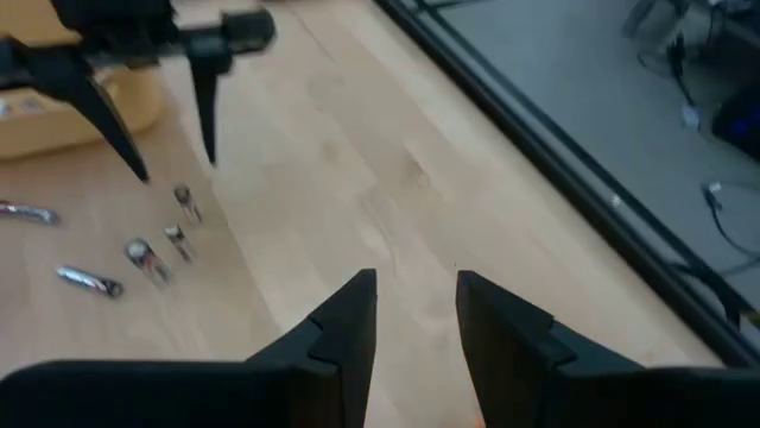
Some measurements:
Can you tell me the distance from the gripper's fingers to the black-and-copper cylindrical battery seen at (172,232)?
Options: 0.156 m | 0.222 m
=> 0.222 m
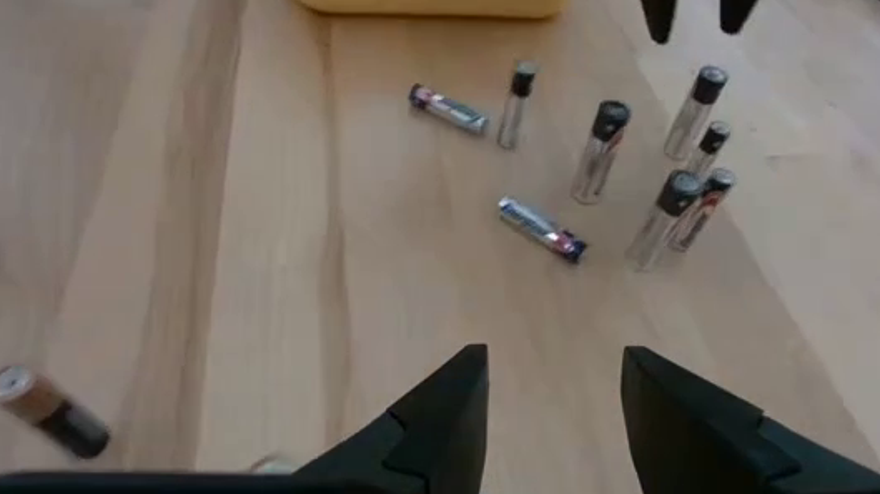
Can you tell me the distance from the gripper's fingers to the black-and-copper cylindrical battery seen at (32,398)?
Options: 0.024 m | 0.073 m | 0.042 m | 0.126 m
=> 0.126 m
